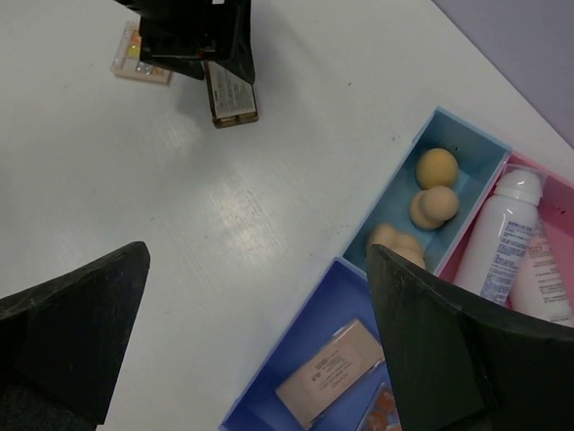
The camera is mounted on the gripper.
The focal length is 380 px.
Q1. Compared with the white bottle at pixel (505,237), does the pinkish palette at pixel (332,372) have more room between it and the photo's top edge?
A1. yes

Q2. If the white bottle at pixel (505,237) stays put and the pinkish palette at pixel (332,372) is nudged sideways toward it, is the pinkish palette at pixel (332,372) nudged left or right?
A2. right

Q3. Suppose a sheet of paper hides the photo's right half. Would most of the white bottle at pixel (505,237) be hidden?
A3. yes

